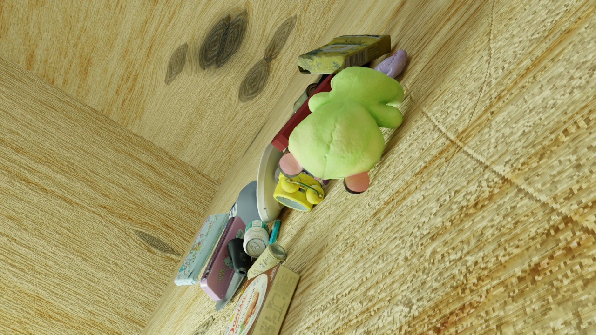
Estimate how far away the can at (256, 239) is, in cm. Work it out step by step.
Opposite edges: (259, 219), (253, 257)
Physical span across the view ≈ 8.5 cm
Span in pixels = √((259 − 253)² + (257 − 219)²) = 38 px
Focal length ≈ 430 px
Distance = focal length × physical span / span in pixels = 430 × 8.5 / 38 = 96.2 cm
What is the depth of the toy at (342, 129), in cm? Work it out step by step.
Opposite edges: (376, 69), (318, 177)
Physical span across the view ≈ 17.8 cm
Span in pixels = √((376 − 318)² + (177 − 69)²) = 123 px
Distance = focal length × physical span / span in pixels = 430 × 17.8 / 123 = 62.2 cm
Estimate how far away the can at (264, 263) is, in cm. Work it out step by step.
Opposite edges: (247, 273), (286, 252)
Physical span across the view ≈ 8.1 cm
Span in pixels = √((286 − 247)² + (273 − 252)²) = 44 px
Distance = focal length × physical span / span in pixels = 430 × 8.1 / 44 = 79.2 cm
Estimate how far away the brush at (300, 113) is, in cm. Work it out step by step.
Opposite edges: (333, 75), (275, 148)
Physical span across the view ≈ 17.5 cm
Span in pixels = √((333 − 275)² + (148 − 75)²) = 93 px
Distance = focal length × physical span / span in pixels = 430 × 17.5 / 93 = 80.9 cm
